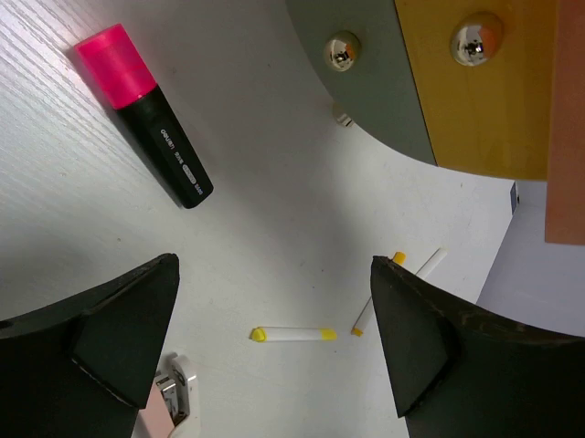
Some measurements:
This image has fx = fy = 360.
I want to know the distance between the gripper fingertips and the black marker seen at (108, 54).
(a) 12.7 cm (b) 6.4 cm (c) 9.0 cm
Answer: a
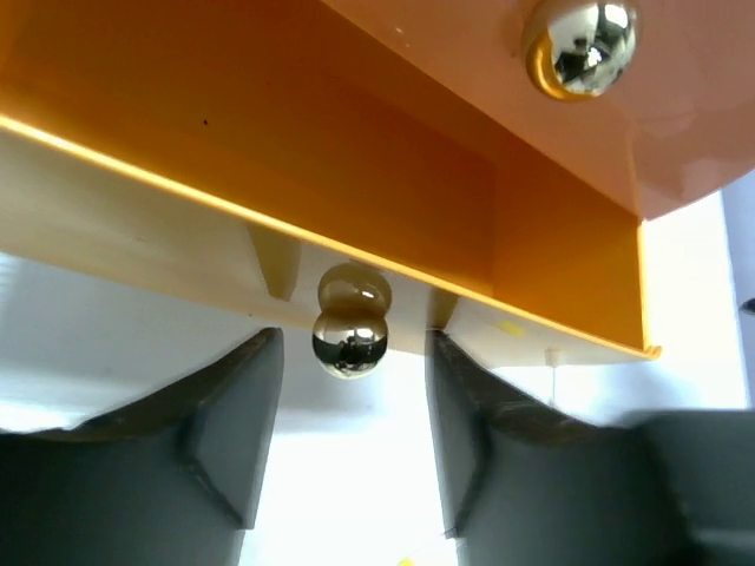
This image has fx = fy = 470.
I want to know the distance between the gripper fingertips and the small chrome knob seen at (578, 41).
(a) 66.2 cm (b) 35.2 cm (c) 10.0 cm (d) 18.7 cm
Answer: c
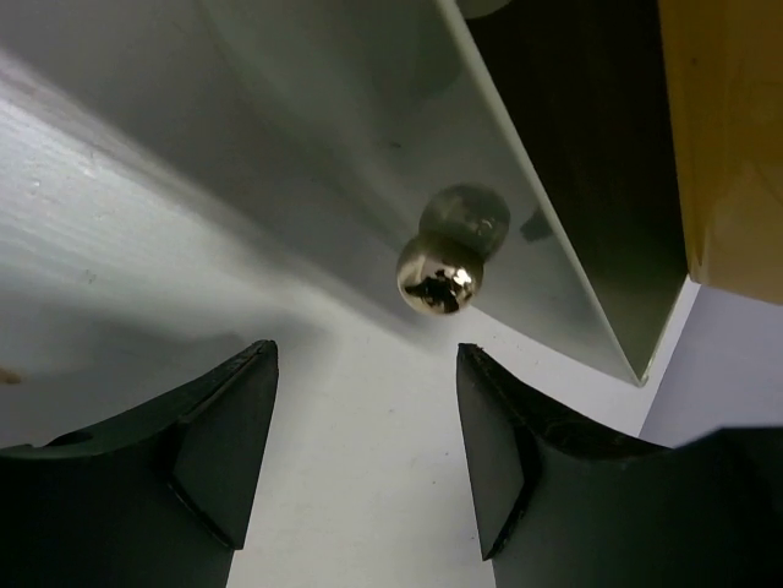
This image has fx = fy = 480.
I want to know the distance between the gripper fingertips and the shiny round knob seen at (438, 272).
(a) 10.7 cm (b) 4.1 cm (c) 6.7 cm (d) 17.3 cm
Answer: b
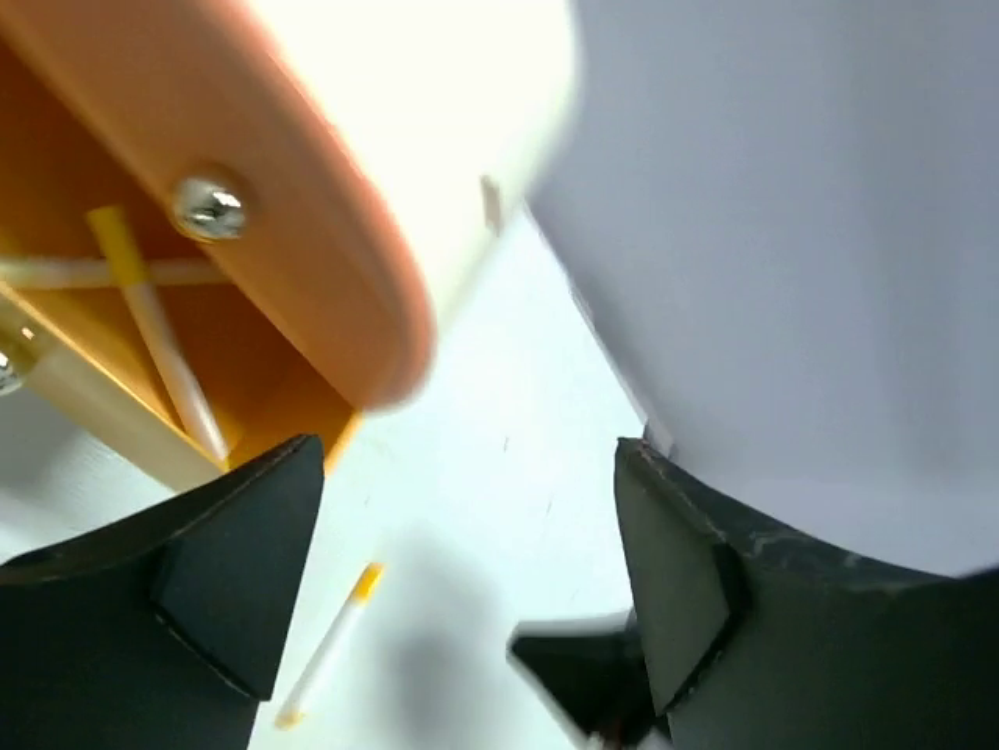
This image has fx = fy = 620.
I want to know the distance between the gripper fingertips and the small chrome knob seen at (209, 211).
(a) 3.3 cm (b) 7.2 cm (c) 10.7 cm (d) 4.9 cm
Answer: c
